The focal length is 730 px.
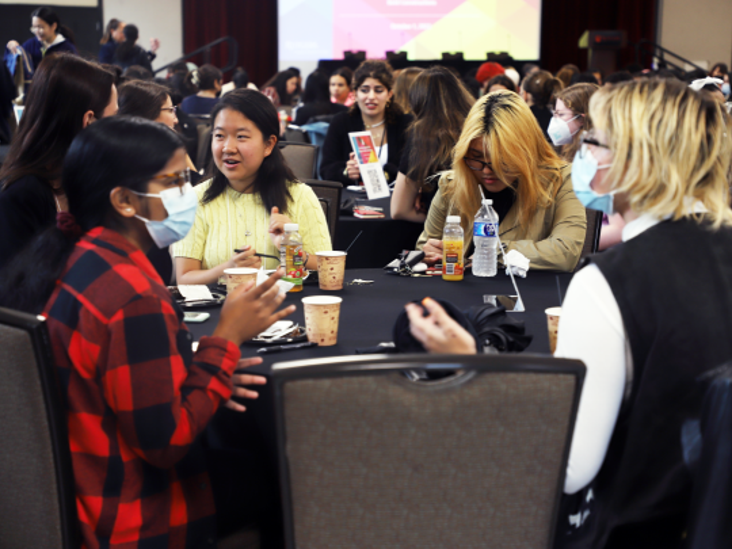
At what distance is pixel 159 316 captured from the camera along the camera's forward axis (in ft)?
4.12

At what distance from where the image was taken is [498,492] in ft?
3.51

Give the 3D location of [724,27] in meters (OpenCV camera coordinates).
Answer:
(6.75, -4.65, 13.75)

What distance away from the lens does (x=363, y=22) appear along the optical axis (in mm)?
12656

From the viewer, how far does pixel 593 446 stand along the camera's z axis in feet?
3.86

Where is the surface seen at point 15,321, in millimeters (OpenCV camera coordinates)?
(-550, 74, 1148)

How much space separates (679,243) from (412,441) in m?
0.57

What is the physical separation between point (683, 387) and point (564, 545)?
1.14 feet

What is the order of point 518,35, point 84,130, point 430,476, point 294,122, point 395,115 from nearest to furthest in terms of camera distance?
1. point 430,476
2. point 84,130
3. point 395,115
4. point 294,122
5. point 518,35

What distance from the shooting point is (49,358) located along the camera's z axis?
1.18m

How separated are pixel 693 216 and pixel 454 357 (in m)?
0.53

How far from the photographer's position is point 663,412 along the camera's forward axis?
1.18 m

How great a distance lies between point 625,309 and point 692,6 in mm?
14843

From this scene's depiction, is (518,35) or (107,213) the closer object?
(107,213)

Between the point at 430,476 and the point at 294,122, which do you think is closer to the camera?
the point at 430,476

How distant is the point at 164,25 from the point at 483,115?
12.1 meters

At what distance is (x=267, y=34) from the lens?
44.2 feet

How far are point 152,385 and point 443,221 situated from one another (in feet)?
5.79

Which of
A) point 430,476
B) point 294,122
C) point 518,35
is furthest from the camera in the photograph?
point 518,35

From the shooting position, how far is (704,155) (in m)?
1.24

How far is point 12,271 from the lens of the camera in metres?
1.38

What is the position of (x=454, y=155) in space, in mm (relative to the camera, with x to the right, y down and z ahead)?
(322, -433, 2652)
